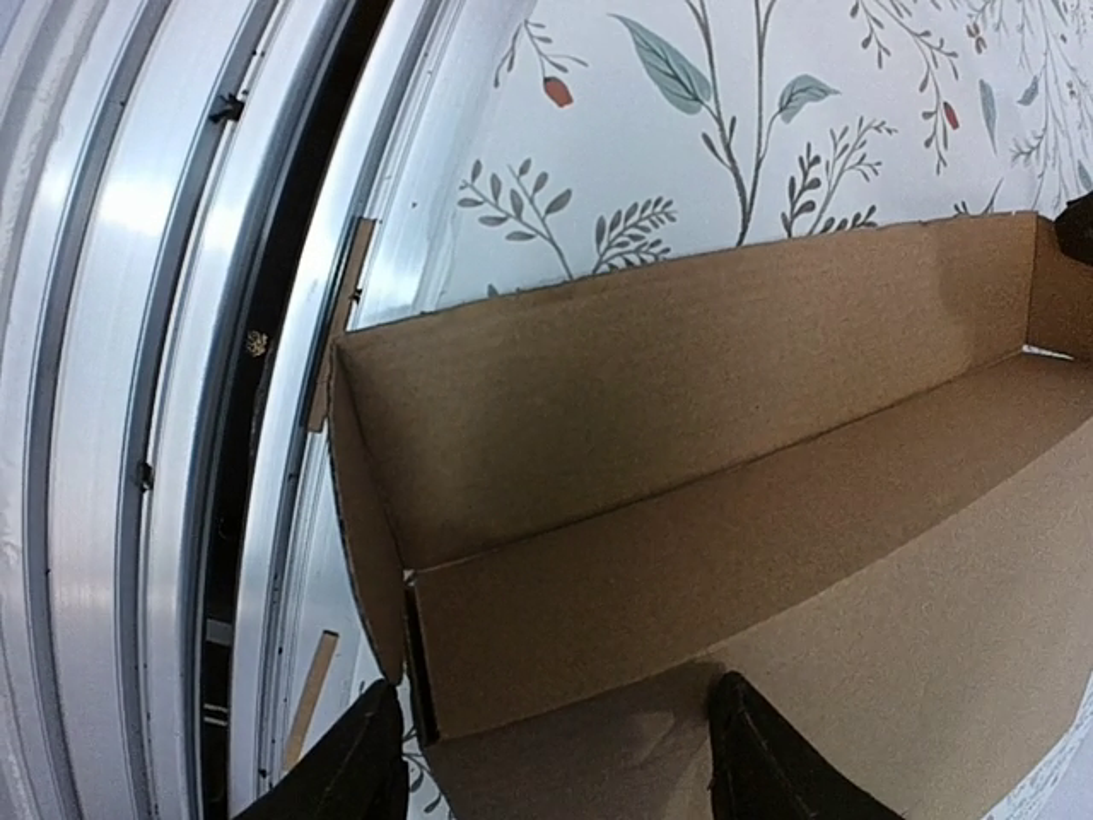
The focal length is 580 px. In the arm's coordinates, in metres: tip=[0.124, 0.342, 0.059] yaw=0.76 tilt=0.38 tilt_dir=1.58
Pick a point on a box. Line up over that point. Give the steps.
Box: pixel (794, 465)
Spot straight below the gripper: (556, 707)
Offset right in the picture ≈ 0.074 m
Offset up in the picture ≈ 0.029 m
Picture right, in the arm's axes = (cos(yaw), sin(yaw)) = (cos(0.76), sin(0.76)) = (0.725, 0.689)
Picture up, in the arm's axes = (-sin(yaw), cos(yaw)) = (-0.689, 0.725)
Move = offset right · picture right + offset up · picture up = 0.074 · (0.725, 0.689) + 0.029 · (-0.689, 0.725) = (0.034, 0.072) m
Target = tip + move = (0.124, 0.342) + (0.034, 0.072) = (0.158, 0.414) m
Distance to move = √(0.034² + 0.072²) = 0.080 m
Lined up already (within 0.02 m)? 0.080 ≥ 0.02, so no
